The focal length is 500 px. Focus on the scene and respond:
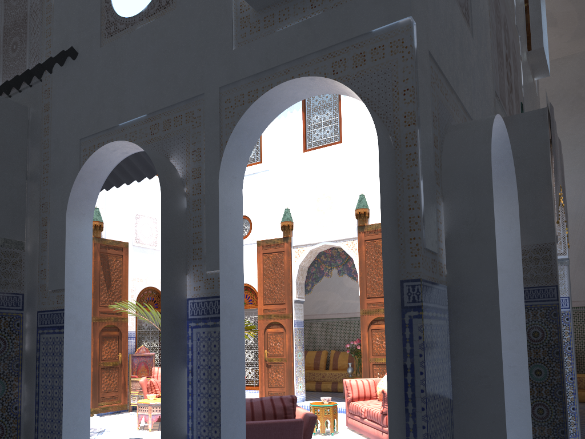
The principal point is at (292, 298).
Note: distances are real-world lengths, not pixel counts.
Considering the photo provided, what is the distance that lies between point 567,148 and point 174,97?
23.8 feet

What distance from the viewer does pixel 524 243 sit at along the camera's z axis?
3089 millimetres

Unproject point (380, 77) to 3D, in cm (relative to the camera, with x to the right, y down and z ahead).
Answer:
(31, -77, 174)

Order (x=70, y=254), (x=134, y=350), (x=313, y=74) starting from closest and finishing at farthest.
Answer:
(x=313, y=74)
(x=70, y=254)
(x=134, y=350)

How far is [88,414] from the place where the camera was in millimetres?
2452

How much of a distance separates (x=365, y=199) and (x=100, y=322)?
13.4 feet

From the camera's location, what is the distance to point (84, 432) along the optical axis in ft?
7.97

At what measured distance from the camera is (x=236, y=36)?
2100 millimetres

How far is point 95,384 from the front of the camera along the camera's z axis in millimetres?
6953

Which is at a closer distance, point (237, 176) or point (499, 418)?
point (499, 418)

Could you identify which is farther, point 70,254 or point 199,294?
point 70,254

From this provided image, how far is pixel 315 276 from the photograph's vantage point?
24.6 ft

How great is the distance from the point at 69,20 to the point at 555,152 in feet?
9.56

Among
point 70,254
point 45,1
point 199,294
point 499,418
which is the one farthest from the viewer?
point 45,1

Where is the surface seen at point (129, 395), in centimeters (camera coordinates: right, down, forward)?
(-243, 144, 744)

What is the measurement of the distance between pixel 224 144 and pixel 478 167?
3.34 ft

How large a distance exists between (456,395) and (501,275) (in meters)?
0.82

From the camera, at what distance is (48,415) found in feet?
8.67

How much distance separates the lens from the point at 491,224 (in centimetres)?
180

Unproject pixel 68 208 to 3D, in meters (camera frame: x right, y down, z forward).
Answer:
(-1.08, -0.44, 2.42)

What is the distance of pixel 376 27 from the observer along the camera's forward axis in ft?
5.74

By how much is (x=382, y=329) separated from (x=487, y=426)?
4.78m

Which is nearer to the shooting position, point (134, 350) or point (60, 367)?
point (60, 367)
